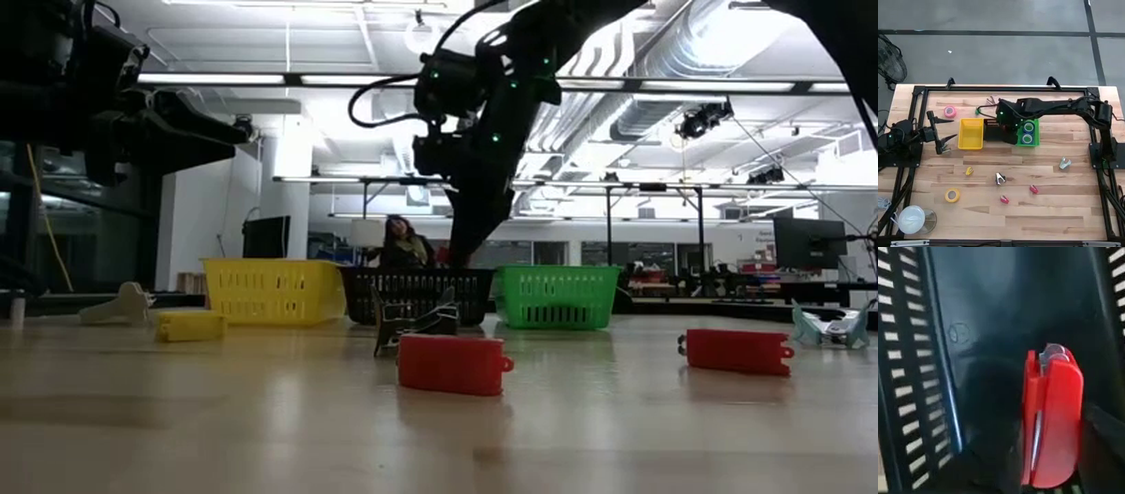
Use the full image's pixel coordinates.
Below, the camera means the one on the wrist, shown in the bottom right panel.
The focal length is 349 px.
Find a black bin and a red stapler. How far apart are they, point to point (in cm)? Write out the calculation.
Black bin: at (1024, 323), depth ≈ 16.8 cm
Red stapler: at (1052, 420), depth ≈ 9.0 cm
Offset in the image plane ≈ 3.3 cm
Depth offset = 16.8 - 9.0 = 7.8 cm
Straight-line distance = sqrt(offset in the image plane^2 + depth offset^2) = sqrt(3.3^2 + 7.8^2) = 8.5 cm
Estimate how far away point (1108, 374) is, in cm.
16.7
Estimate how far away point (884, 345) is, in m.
0.122
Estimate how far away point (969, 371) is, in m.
0.167
